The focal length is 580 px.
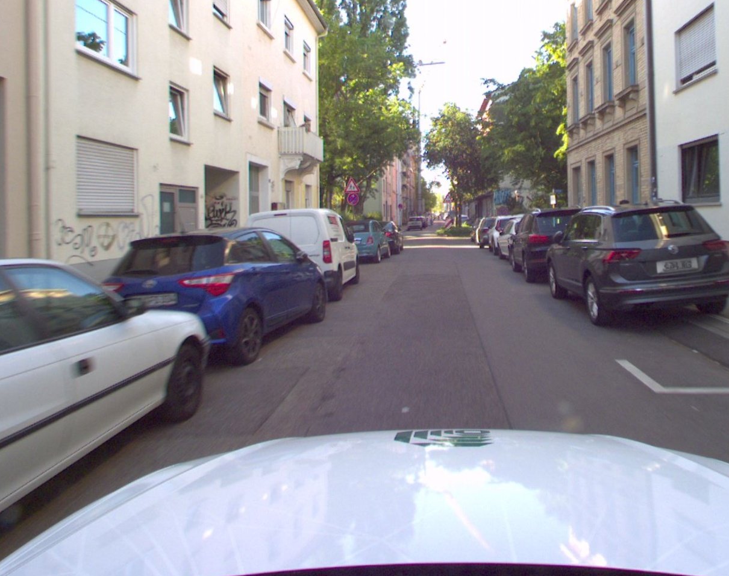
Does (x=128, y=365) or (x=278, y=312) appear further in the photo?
(x=278, y=312)

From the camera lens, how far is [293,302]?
26.4 ft

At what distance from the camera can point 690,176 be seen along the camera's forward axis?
12922 millimetres

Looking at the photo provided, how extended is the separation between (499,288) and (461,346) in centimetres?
539

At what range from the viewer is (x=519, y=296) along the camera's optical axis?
11.1 metres

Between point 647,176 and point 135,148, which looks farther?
point 647,176

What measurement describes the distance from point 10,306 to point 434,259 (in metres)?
17.9

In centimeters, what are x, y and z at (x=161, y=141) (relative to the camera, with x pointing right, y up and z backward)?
(-442, 326, -1334)

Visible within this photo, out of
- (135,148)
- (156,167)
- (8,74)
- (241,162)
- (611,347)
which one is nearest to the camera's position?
(611,347)

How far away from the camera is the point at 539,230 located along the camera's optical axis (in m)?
12.5

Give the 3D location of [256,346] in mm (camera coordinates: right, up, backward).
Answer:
(-1153, -607, -6906)

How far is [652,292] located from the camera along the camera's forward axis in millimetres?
7163

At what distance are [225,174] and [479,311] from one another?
1169 centimetres

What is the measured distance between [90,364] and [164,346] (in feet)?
3.04

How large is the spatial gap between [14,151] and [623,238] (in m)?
8.66

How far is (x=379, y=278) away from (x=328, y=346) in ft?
26.1

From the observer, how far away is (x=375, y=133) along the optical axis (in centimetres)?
3477

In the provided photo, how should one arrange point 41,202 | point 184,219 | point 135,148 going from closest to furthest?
point 41,202, point 135,148, point 184,219

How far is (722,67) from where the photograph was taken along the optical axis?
10434 millimetres

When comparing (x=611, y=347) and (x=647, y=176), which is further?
(x=647, y=176)

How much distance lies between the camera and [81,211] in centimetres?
1072

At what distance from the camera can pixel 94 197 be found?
11068mm

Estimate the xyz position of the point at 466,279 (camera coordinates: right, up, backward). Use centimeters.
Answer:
(256, 22, -1404)
